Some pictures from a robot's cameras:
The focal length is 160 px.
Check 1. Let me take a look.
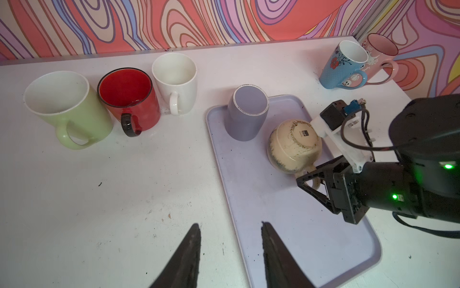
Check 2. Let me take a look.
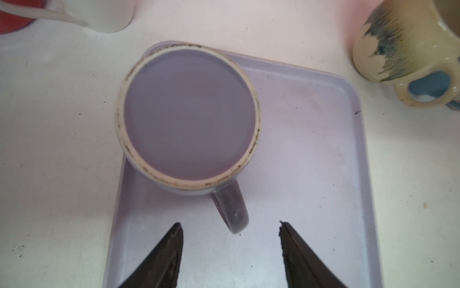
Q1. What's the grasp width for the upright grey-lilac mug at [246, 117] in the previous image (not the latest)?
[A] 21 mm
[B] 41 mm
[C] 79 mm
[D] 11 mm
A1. [C] 79 mm

